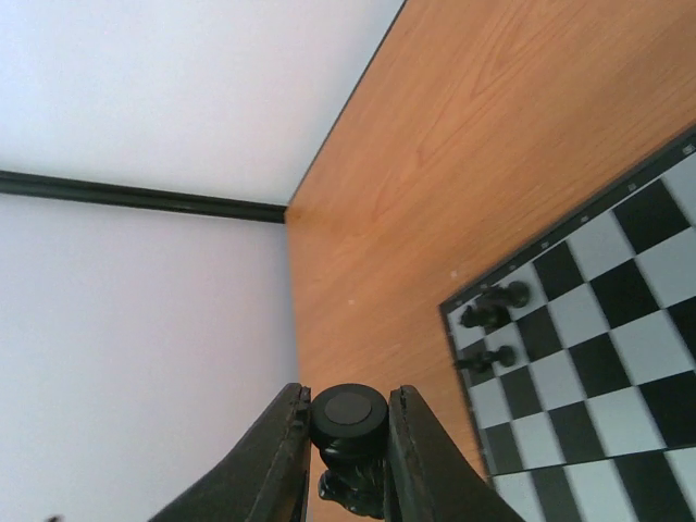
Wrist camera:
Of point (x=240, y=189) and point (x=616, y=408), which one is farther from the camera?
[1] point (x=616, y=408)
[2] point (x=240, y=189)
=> 2
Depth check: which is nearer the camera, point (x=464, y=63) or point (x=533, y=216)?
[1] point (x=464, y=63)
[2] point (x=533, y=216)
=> 2
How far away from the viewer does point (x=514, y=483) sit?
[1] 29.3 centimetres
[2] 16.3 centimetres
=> 1
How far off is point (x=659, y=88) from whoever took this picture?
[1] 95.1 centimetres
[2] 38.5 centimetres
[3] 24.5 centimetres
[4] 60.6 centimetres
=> 3
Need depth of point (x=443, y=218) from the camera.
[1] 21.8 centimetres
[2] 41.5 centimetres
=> 2
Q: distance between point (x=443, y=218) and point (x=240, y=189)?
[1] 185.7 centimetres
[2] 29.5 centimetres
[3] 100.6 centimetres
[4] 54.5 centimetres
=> 4
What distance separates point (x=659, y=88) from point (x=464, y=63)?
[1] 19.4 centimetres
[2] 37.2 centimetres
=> 1
